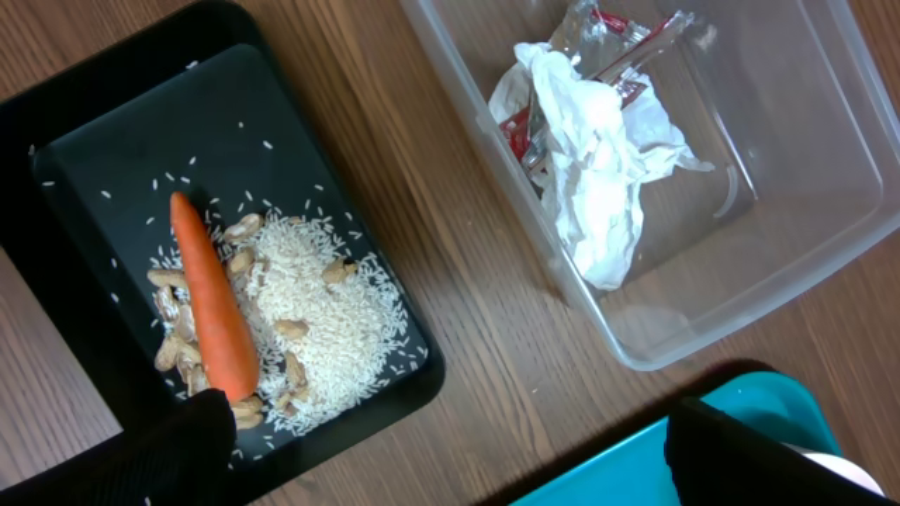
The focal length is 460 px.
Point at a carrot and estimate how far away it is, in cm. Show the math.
Pixel: (215, 316)
Opposite edges: (181, 193), (242, 399)
Size in the image = sqrt((242 - 181)^2 + (399 - 193)^2) = 215 px
Physical size: about 13.6 cm
Distance from the camera = focal length * physical size / size in the image = 460 * 13.6 / 215 = 29.1 cm
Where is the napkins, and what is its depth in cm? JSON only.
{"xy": [598, 156], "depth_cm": 25.0}
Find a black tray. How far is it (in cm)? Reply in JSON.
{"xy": [114, 156], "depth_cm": 29.3}
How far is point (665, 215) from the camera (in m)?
0.324
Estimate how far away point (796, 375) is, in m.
0.340
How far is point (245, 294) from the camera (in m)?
0.298
